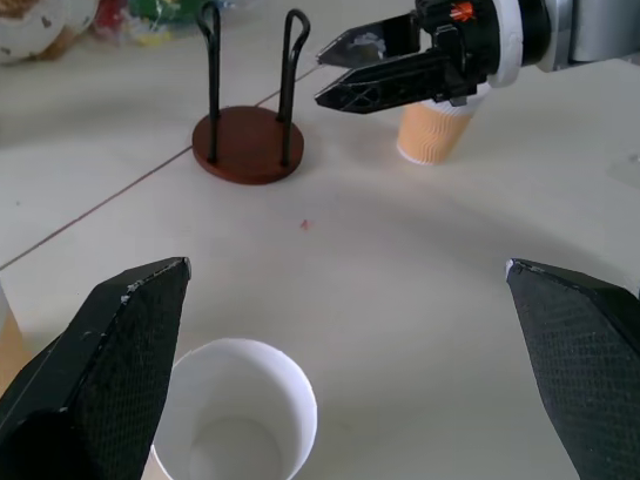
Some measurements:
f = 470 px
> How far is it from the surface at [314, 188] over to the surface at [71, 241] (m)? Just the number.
0.196
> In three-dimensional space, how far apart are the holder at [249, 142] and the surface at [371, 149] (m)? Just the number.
0.117
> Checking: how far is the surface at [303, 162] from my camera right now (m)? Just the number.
0.422
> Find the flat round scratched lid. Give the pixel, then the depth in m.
no flat round scratched lid in this image
